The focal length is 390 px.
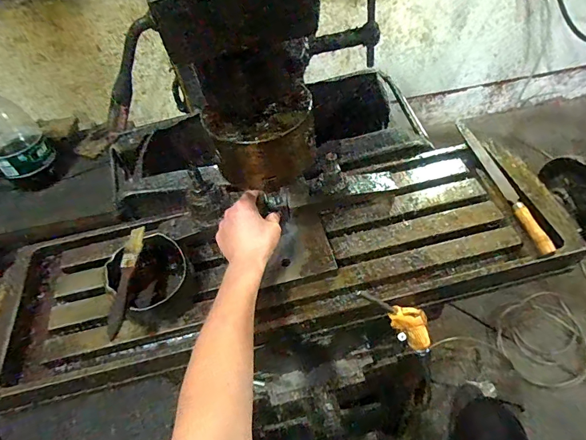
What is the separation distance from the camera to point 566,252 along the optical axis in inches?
19.94

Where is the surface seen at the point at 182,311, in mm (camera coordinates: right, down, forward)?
(-145, 120, 509)

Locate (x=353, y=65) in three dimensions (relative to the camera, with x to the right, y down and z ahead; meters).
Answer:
(0.266, -0.685, 1.720)

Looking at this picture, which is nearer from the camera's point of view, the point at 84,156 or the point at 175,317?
the point at 175,317

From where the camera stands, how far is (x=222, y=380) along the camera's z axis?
31.4cm

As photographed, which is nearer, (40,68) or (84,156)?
(84,156)

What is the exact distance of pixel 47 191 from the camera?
4.086ft

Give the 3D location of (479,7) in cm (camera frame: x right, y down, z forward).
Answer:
(77.6, -88.5, 161.2)

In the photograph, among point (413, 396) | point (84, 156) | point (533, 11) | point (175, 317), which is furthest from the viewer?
point (533, 11)

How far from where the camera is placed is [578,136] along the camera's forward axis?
6.637 feet

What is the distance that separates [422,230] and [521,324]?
104.9 cm

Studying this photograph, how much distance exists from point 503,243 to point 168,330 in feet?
1.518

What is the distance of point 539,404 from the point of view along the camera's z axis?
3.838 feet

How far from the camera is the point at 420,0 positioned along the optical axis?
5.103 ft

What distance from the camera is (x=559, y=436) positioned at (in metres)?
1.129

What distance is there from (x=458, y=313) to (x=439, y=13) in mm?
1213

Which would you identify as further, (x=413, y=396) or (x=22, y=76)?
(x=22, y=76)

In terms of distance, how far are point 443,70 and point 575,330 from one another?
47.95 inches

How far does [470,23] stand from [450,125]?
0.516 m

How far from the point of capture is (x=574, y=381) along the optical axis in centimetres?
124.0

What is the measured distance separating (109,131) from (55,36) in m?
0.379

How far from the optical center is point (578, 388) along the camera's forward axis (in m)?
1.185

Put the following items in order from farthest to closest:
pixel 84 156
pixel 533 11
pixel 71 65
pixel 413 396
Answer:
1. pixel 533 11
2. pixel 71 65
3. pixel 84 156
4. pixel 413 396
